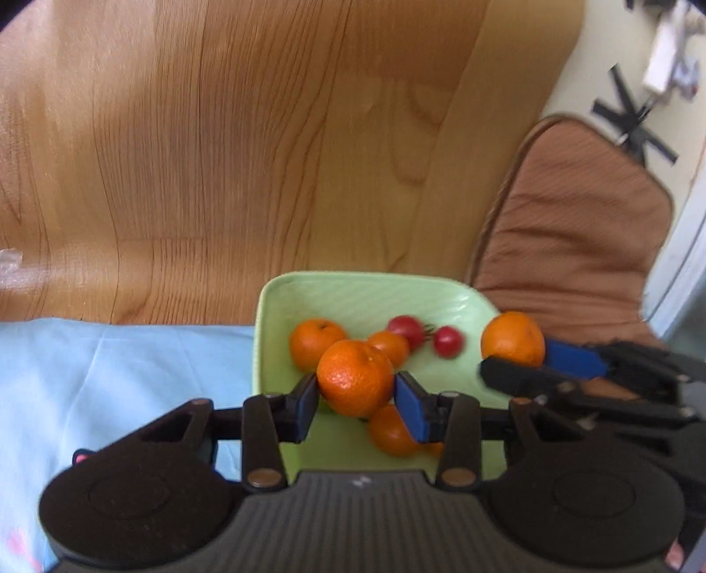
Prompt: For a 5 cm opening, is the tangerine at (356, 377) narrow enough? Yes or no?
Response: yes

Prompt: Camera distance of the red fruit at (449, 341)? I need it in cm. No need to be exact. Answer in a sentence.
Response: The depth of the red fruit at (449, 341) is 25 cm.

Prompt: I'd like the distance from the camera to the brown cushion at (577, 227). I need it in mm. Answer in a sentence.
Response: The brown cushion at (577, 227) sits 286 mm from the camera.

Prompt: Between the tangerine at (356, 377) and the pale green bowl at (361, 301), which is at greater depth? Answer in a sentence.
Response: When the tangerine at (356, 377) and the pale green bowl at (361, 301) are compared by camera distance, the farther is the pale green bowl.

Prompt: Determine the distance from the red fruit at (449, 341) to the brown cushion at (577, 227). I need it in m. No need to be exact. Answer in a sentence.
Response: Between the red fruit at (449, 341) and the brown cushion at (577, 227), the distance is 0.20 m.

